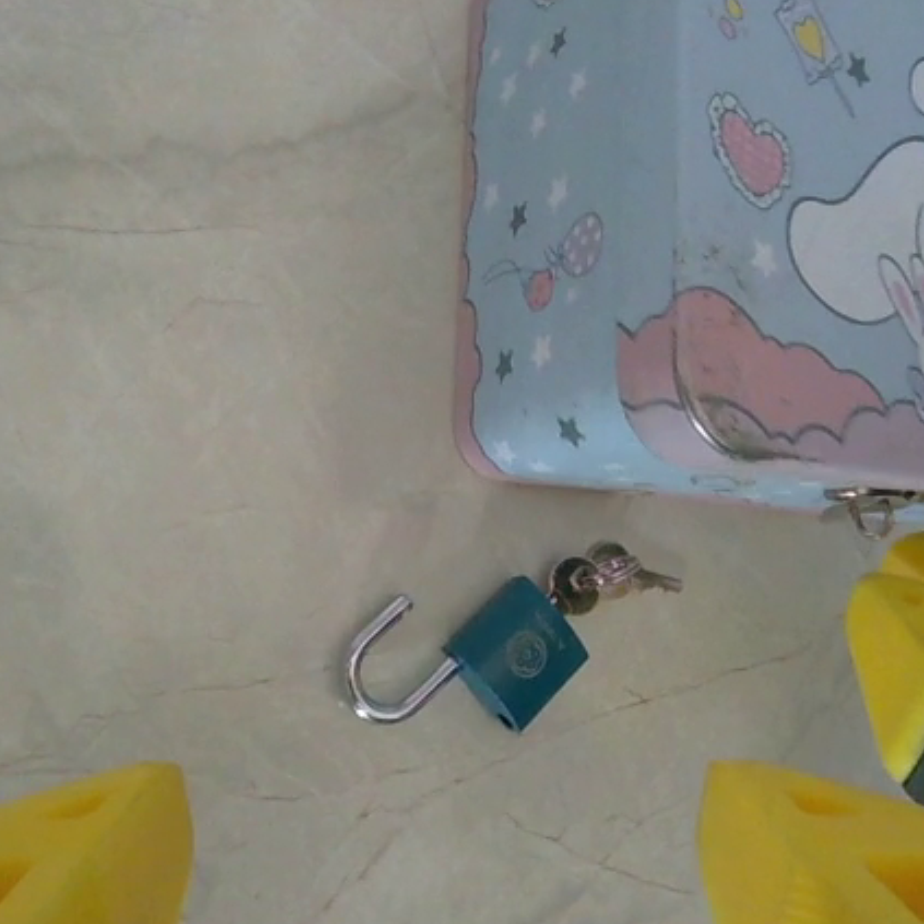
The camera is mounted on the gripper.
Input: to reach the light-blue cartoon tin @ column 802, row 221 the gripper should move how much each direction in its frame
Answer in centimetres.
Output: 6.1 right; 4.9 up; 8.0 forward
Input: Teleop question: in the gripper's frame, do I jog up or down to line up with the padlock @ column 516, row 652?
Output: down
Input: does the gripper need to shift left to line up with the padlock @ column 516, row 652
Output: No
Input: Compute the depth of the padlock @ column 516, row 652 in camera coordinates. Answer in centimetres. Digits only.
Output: 18.4
